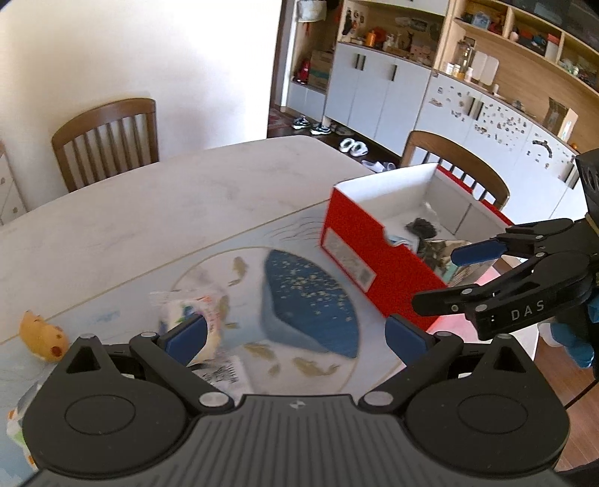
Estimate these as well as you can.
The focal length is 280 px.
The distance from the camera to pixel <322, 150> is 683 mm.
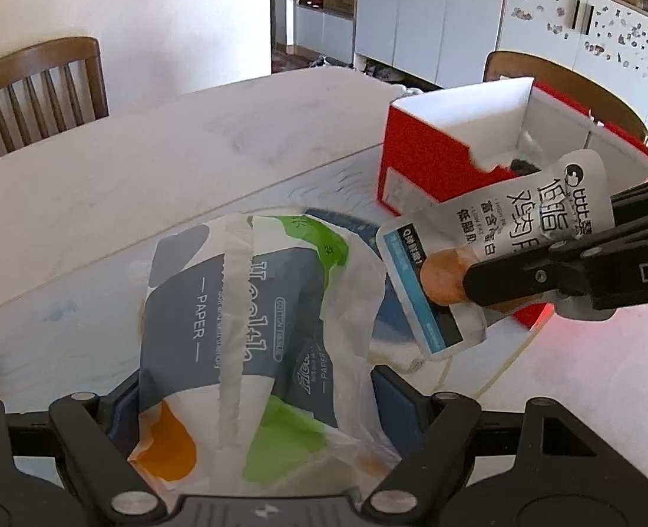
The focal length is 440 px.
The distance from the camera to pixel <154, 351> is 110 mm.
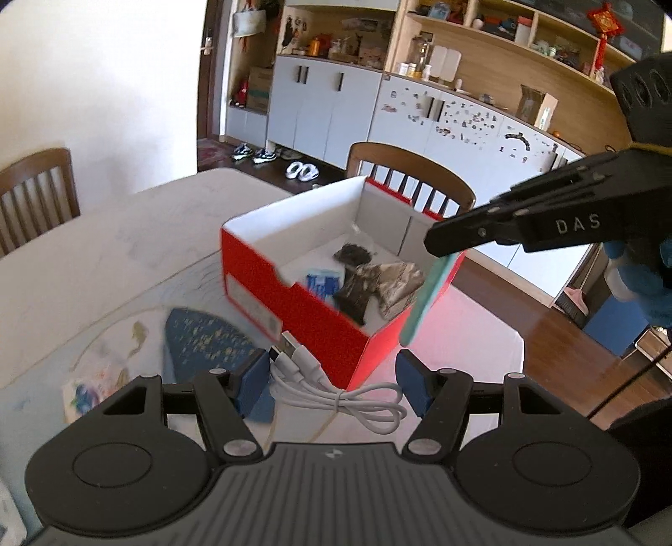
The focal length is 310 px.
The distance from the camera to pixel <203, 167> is 2411 mm.
